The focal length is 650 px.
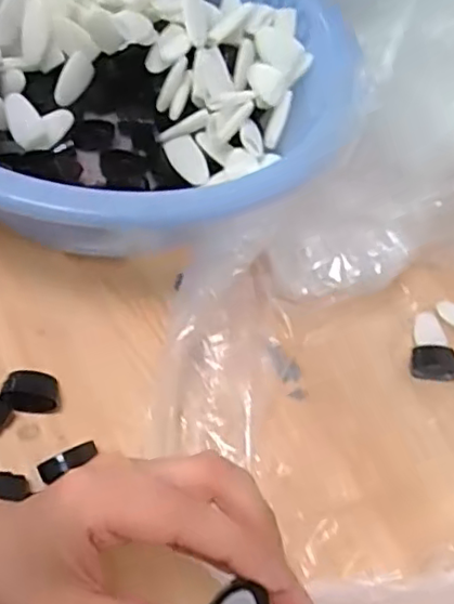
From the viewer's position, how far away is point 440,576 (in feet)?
1.151

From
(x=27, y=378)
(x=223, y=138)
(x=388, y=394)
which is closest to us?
(x=27, y=378)

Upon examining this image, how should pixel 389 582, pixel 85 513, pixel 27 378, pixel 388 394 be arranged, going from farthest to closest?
pixel 388 394, pixel 27 378, pixel 389 582, pixel 85 513

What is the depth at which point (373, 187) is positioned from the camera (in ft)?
1.533

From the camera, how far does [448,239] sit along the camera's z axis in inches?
19.52

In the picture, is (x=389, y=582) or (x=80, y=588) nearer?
(x=80, y=588)

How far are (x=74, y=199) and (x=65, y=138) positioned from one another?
165 millimetres

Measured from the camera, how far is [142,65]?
1.692 ft

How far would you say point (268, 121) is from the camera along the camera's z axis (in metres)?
0.532

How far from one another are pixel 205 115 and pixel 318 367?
0.698 feet

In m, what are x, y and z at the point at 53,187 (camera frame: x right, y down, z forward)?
(-0.094, -0.062, 0.348)

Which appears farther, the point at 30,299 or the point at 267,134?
the point at 267,134

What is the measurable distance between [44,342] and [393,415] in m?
0.231

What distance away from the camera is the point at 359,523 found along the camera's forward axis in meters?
0.378

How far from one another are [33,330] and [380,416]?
231mm

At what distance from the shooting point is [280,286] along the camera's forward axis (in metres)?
0.444

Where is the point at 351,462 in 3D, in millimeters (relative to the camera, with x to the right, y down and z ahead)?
(73, 95, 395)

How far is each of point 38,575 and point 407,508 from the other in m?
0.234

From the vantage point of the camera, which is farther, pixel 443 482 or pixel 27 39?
pixel 27 39

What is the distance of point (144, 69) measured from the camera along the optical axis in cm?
51.7

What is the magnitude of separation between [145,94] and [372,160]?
18.9cm

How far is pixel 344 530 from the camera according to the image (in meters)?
0.374

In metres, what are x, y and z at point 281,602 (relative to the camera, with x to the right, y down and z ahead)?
(0.019, 0.106, 0.234)
